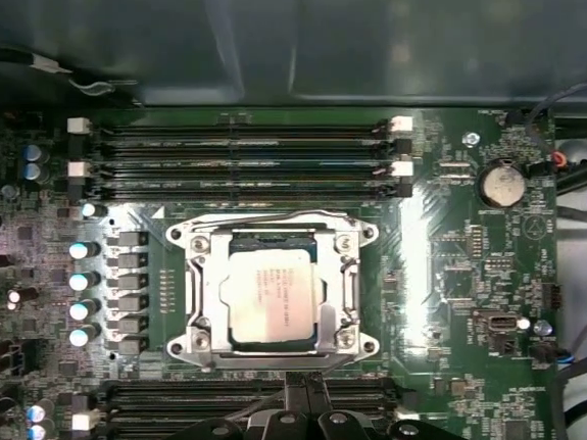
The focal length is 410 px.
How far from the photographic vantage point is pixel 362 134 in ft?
0.65

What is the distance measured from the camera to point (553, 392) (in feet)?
0.63

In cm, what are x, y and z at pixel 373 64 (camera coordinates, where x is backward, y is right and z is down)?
(-16.0, 3.1, -6.1)

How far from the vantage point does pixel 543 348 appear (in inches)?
7.70

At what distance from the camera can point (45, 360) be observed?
19.1cm

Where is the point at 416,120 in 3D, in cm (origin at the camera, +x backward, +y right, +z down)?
(-20.4, 6.1, -4.9)

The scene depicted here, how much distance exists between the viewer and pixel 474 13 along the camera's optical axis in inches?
4.86

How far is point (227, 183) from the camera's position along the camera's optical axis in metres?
0.20

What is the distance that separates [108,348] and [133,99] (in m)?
0.12

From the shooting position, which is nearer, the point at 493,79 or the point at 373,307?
the point at 493,79

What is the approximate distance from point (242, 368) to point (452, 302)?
0.357 ft

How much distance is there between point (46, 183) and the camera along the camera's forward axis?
19.4cm

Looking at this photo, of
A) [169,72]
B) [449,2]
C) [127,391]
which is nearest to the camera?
[449,2]

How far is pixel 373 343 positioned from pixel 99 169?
0.15m

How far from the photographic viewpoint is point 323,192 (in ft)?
0.65

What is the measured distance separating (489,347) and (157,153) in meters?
0.19

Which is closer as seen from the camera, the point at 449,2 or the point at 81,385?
the point at 449,2

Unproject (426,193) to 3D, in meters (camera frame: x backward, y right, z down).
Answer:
(-0.203, 0.066, -0.013)

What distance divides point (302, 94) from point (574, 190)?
154 mm

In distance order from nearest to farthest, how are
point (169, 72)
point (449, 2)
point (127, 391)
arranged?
point (449, 2) → point (169, 72) → point (127, 391)

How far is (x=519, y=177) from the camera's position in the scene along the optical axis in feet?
0.65

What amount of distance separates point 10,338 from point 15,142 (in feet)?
0.32
